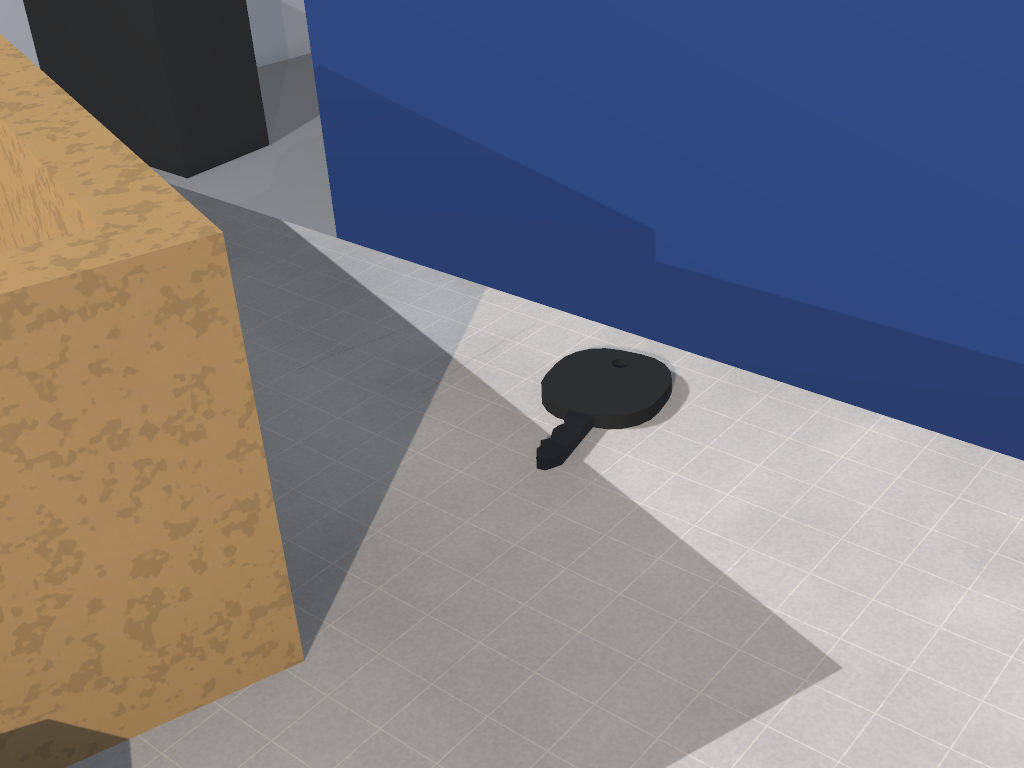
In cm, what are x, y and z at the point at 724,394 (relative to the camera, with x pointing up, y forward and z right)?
(-0.2, 26.5, 4.4)

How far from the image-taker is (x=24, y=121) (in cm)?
20.8

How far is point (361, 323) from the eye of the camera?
30.1 cm

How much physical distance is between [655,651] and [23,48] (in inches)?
135.15

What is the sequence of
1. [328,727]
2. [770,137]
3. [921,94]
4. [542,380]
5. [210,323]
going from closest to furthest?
1. [210,323]
2. [328,727]
3. [542,380]
4. [921,94]
5. [770,137]

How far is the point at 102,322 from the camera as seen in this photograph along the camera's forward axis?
161 millimetres

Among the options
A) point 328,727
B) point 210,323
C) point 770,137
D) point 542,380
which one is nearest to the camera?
point 210,323

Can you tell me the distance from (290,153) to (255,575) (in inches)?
117.63

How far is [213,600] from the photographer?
188 millimetres

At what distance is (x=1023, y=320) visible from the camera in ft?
1.950

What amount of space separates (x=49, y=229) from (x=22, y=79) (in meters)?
0.041

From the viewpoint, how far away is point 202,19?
287.2cm

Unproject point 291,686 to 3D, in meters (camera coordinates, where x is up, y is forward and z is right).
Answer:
(-0.047, 0.198, -0.035)

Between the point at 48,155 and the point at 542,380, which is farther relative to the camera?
the point at 542,380

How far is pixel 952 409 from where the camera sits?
2.100 feet

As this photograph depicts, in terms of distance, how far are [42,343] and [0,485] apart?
0.066 feet

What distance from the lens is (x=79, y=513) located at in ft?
0.559

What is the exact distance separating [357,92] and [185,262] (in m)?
0.685

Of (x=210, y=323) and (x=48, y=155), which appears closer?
(x=210, y=323)

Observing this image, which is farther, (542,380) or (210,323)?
(542,380)

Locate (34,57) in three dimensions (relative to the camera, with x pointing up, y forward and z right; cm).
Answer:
(84.6, 328.2, -123.7)

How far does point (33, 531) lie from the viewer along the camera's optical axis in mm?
168
